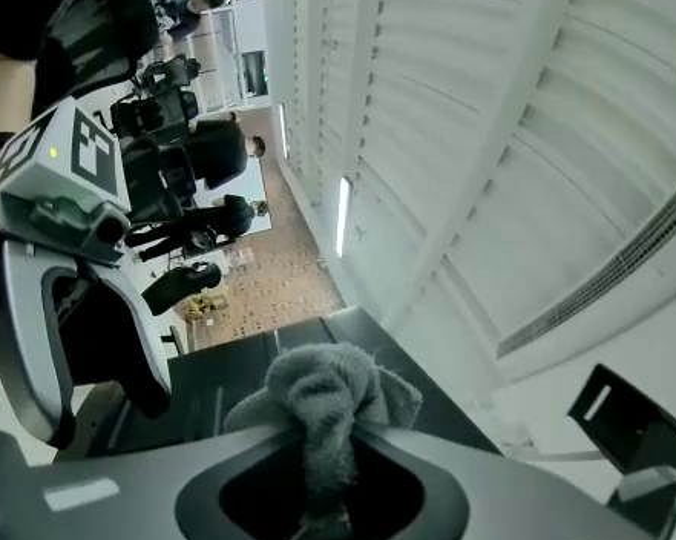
Compare the cloth seen at (325, 393) with the surface at (382, 210): which one is closer to the camera?
Answer:
the cloth seen at (325, 393)
How far does the camera sit from the surface at (353, 172)? Use m. No need to be exact.
Answer:
3.3 metres
How far back from the lens is the surface at (175, 318)? Use m. No need to be exact.
Answer:
2.9 metres
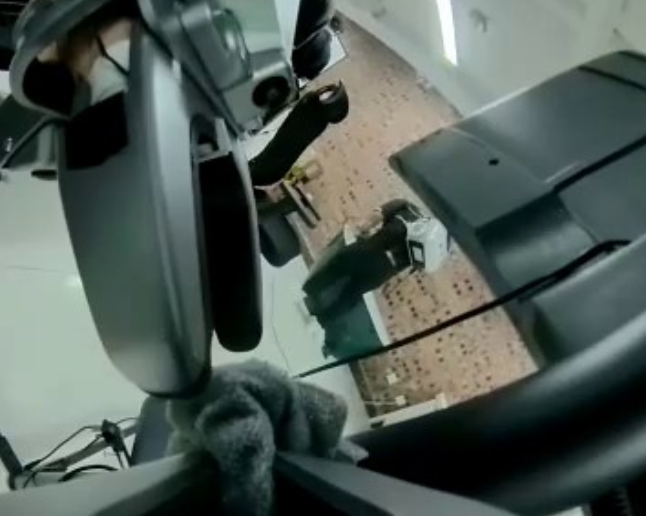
Compare the cloth seen at (252, 423) with the surface at (362, 146): which one is closer to the camera?
Answer:
the cloth seen at (252, 423)
How far does the camera sit from the surface at (493, 345)? Use m. No need to be exact.
Answer:
2.8 metres
How far back from the lens is the surface at (411, 298)? Use m. No need to be exact.
Answer:
3.1 metres
